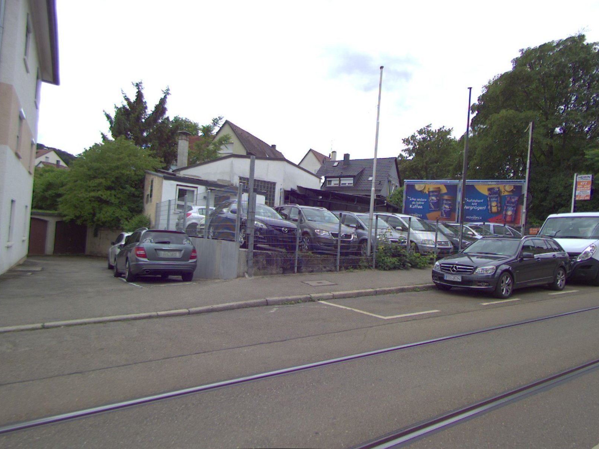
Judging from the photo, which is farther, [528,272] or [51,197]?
[51,197]

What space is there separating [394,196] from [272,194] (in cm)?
983

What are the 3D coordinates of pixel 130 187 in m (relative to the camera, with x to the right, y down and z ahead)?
(-10.36, -2.18, 22.16)

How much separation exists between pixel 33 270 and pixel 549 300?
14924 millimetres

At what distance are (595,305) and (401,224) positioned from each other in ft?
19.4

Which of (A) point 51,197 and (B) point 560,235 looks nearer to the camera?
(B) point 560,235

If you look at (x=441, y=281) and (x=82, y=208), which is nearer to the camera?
(x=441, y=281)

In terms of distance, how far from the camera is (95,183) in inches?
878

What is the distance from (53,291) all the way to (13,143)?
782cm

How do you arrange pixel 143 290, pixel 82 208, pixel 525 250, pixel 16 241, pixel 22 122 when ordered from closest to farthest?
1. pixel 143 290
2. pixel 525 250
3. pixel 22 122
4. pixel 16 241
5. pixel 82 208

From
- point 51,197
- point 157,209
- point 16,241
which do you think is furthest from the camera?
point 51,197

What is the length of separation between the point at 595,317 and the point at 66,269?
596 inches

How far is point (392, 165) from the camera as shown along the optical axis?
45.9 m

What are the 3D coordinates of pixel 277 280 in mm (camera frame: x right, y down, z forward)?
(-551, 1334, 9099)

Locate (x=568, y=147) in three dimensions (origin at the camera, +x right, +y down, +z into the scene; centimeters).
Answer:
(2120, -586, 3017)

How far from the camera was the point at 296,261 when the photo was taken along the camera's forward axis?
1058cm

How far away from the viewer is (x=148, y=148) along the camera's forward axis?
2476cm

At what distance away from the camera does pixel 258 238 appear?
33.1 ft

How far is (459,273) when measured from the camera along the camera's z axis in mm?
8983

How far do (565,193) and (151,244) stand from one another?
25403 mm

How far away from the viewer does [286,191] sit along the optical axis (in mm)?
25201

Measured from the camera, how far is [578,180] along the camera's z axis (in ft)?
63.7

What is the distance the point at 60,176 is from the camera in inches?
949
